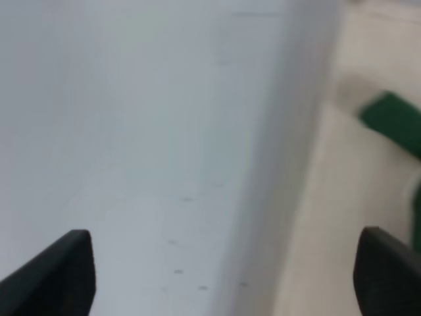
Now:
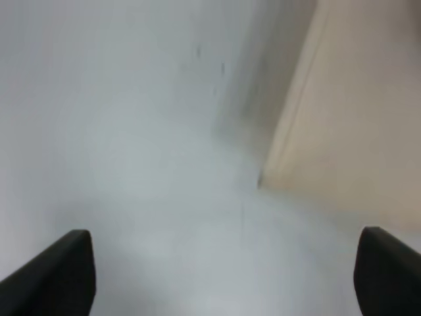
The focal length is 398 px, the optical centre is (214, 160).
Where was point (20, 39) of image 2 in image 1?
[8, 265]
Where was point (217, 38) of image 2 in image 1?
[199, 267]
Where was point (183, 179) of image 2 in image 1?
out of view
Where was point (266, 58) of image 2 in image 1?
[247, 286]
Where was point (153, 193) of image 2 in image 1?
out of view
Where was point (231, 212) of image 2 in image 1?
out of view
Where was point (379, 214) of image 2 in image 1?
out of view
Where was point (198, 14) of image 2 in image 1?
[181, 245]
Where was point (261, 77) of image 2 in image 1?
[243, 303]
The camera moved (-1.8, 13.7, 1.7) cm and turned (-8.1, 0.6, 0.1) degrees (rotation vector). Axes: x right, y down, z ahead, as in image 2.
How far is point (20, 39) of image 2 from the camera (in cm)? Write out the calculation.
Same point in image 1: (8, 265)
Lens distortion: small
Corrected for the turn = (8, 265) rotated by (8.1, -0.6, -0.1) degrees = (8, 207)
Disparity in y = 207 - 39 = 168 px
Pixels from centre = 207 - 160 = 47 px
Depth = (focal length × move down - pixels from centre × move ahead) / disparity = (398 × 13.7 - 47 × 1.7) / 168 = (5452.6 - 79.9) / 168 = 5372.7 / 168 = 32.0 cm
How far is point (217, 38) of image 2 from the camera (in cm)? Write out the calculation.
Same point in image 1: (199, 267)
Lens distortion: small
Corrected for the turn = (199, 267) rotated by (8.1, -0.6, -0.1) degrees = (195, 209)
Disparity in y = 209 - 38 = 171 px
Pixels from centre = 209 - 160 = 49 px
Depth = (focal length × move down - pixels from centre × move ahead) / disparity = (398 × 13.7 - 49 × 1.7) / 171 = (5452.6 - 83.3) / 171 = 5369.3 / 171 = 31.4 cm
